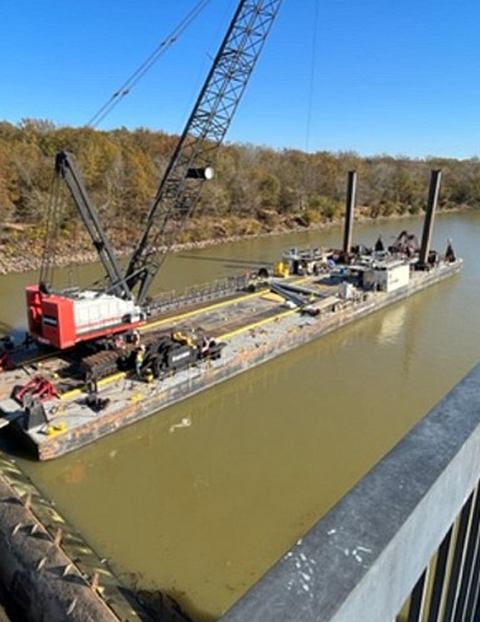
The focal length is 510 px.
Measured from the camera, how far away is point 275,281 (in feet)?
67.9

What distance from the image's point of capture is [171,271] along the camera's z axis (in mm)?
26088

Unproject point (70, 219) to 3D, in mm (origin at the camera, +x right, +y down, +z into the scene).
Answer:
(-10168, -5477, 29447)

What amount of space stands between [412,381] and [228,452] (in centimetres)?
643

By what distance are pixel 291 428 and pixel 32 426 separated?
17.6 feet

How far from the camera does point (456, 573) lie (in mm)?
2537

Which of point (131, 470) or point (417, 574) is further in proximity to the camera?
point (131, 470)

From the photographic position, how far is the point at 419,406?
1294 cm

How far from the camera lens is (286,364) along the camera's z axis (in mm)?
14560

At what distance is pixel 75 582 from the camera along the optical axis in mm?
5643

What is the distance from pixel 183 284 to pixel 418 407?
1339 cm

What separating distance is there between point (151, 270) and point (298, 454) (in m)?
9.16

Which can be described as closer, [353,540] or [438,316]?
[353,540]

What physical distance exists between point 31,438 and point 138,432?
2251 mm

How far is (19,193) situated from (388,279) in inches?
873

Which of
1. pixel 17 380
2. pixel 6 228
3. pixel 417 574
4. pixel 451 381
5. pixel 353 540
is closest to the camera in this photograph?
pixel 353 540

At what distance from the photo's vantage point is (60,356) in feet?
41.3

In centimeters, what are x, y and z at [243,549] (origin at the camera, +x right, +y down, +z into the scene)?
(2, 351, 774)

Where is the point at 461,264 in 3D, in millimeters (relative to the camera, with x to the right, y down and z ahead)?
(11248, -2475, 27449)

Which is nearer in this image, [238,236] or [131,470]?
[131,470]

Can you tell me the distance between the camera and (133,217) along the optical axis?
3407cm

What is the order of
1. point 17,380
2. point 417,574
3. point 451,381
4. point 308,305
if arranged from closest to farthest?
point 417,574
point 17,380
point 451,381
point 308,305

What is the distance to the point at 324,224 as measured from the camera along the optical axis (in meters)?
42.2
